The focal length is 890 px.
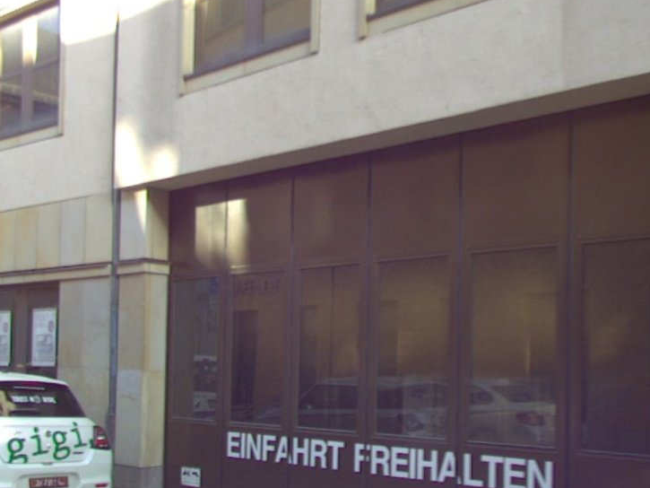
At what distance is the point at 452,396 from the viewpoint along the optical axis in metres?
9.04

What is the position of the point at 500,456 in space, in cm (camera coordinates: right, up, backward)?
(168, -196, -840)

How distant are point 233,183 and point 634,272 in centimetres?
541

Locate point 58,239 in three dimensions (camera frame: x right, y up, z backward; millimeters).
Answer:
(-3949, 44, -13329)

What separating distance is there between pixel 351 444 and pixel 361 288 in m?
1.68

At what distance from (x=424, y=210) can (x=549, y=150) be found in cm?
145

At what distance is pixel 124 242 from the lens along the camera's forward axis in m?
12.3

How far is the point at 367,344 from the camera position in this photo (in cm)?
973

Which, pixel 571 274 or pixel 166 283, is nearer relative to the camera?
pixel 571 274

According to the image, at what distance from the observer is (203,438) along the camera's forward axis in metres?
11.4

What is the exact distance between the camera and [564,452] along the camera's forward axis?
7.95 metres

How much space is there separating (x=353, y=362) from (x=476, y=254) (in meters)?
1.96

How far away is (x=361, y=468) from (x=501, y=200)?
3174mm

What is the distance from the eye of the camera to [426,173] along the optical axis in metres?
9.40

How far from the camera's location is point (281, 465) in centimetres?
1041

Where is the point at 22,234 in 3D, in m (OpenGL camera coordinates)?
(-4.68, 0.13, -13.97)

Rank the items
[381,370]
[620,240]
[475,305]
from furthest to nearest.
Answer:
[381,370], [475,305], [620,240]

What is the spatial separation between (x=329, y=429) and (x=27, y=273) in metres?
6.19

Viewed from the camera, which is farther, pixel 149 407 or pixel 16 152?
pixel 16 152

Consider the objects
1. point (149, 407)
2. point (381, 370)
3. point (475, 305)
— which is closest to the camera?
point (475, 305)

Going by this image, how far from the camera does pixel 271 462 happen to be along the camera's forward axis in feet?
34.3

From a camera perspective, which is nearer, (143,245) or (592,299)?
(592,299)

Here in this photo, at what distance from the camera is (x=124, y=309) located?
40.0 feet
